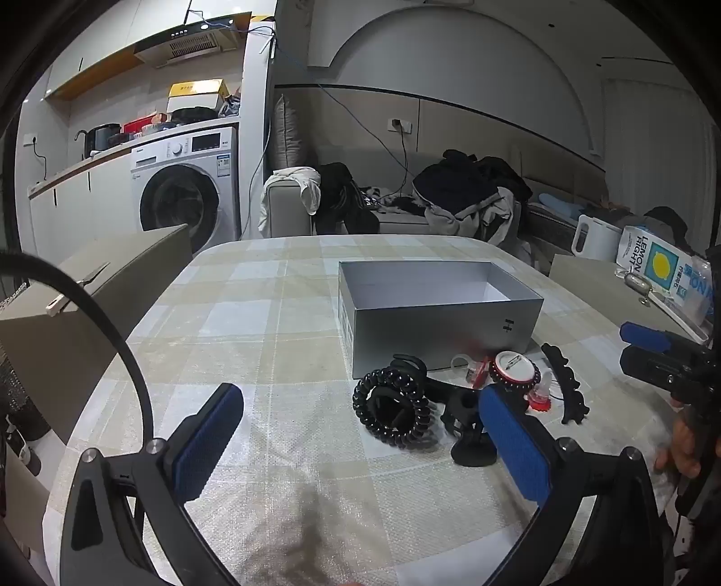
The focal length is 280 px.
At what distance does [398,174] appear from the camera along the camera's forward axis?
1.544 meters

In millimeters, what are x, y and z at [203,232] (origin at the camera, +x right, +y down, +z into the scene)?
(-752, -359, 1139)

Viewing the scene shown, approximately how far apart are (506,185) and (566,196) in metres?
1.477

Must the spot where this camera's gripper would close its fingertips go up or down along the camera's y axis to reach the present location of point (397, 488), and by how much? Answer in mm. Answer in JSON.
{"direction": "down", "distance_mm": 69}

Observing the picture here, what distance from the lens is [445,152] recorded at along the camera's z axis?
1.338 m

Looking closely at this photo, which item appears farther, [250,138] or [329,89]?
[329,89]

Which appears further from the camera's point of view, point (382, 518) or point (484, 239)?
point (484, 239)

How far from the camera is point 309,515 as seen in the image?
0.117 metres

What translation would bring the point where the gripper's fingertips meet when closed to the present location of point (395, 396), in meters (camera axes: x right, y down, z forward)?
(0.020, 0.015, 0.019)

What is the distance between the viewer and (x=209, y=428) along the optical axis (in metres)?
0.076

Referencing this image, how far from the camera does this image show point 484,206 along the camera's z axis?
1.260m

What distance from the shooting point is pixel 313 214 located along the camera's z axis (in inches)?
43.68

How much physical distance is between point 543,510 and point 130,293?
1.592 ft

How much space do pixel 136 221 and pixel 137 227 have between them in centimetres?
3.6

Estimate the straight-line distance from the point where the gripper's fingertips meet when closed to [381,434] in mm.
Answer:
59

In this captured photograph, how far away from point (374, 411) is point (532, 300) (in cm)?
17.4

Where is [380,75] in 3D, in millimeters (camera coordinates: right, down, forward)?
(139, -1609, 1423)

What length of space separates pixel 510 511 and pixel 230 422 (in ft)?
0.523

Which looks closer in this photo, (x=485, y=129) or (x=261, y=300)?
(x=261, y=300)

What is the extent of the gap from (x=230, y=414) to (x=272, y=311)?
0.222m

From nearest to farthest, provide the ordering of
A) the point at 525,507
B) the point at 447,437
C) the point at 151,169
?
the point at 525,507, the point at 447,437, the point at 151,169

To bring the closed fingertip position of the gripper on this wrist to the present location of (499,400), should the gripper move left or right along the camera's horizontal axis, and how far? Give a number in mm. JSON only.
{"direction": "right", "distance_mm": 53}

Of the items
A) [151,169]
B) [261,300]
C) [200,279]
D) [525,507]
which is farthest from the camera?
[151,169]

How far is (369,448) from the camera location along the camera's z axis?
161 mm

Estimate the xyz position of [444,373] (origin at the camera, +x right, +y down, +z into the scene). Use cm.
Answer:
(7.3, 5.6, 22.7)

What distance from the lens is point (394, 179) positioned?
61.21 inches

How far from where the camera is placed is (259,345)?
0.250 m
